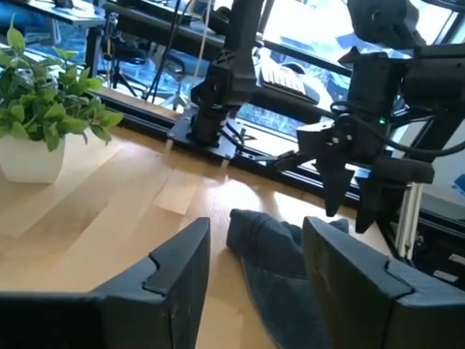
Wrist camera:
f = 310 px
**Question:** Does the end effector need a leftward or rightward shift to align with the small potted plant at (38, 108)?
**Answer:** Left

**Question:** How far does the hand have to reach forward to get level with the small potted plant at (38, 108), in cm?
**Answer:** Around 21.6 centimeters

